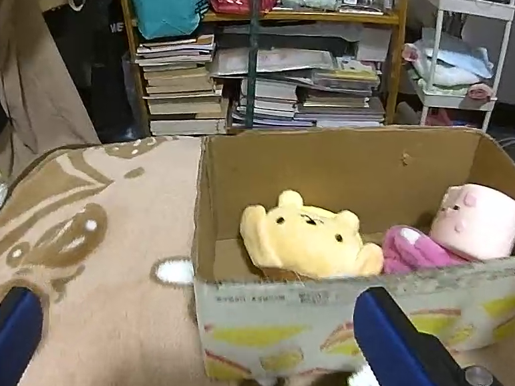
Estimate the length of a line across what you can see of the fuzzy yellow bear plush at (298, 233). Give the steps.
Actual span ~ 9.4 cm
Edges: (240, 232), (360, 236)
Apparent span = sqrt((360 - 240)**2 + (236 - 232)**2) = 120 px
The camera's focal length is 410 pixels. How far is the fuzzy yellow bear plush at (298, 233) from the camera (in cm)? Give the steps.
Distance from the camera = focal length * actual span / apparent span = 410 * 9.4 / 120 = 32.1 cm
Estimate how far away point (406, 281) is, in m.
0.187
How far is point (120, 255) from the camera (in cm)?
36.7
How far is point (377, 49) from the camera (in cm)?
97.6
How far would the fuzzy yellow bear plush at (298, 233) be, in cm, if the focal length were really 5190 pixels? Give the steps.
Distance from the camera = focal length * actual span / apparent span = 5190 * 9.4 / 120 = 406.6 cm
